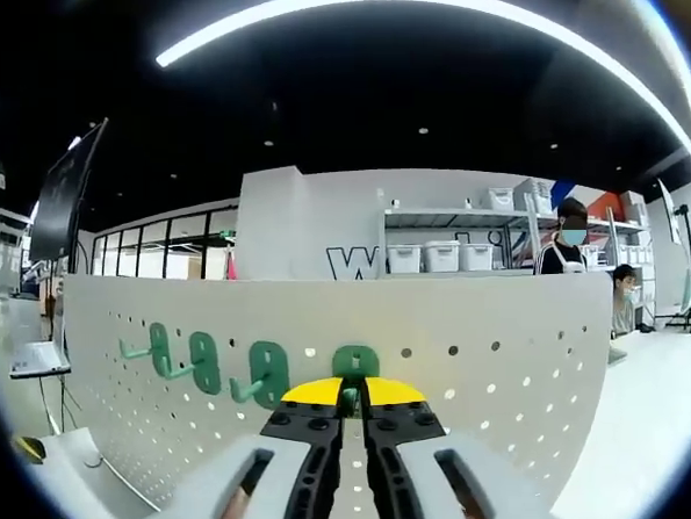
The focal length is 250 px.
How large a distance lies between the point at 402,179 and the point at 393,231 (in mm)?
668

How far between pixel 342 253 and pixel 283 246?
632 millimetres

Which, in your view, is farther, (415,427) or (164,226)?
(164,226)

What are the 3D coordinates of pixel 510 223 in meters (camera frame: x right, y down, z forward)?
(1.747, -0.388, 2.168)

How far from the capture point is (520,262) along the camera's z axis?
7.243ft

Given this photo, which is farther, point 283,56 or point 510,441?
point 283,56

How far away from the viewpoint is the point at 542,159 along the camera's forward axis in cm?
216.9

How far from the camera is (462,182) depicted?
99.77 inches

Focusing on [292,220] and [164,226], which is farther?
[164,226]

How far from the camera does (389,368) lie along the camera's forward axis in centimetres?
12.0

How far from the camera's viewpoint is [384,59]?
1445mm

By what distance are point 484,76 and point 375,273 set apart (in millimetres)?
2254

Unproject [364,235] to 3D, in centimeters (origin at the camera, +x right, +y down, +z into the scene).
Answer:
(20.2, -26.5, 265.9)

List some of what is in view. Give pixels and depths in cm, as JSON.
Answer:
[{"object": "pegboard", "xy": [498, 372], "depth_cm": 10.9}, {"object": "hook", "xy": [355, 361], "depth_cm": 12.2}]

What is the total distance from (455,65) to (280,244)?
243.9 centimetres

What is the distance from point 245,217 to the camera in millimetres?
2704

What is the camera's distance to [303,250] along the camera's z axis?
8.972 feet

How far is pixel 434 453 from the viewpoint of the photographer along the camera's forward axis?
0.051 metres
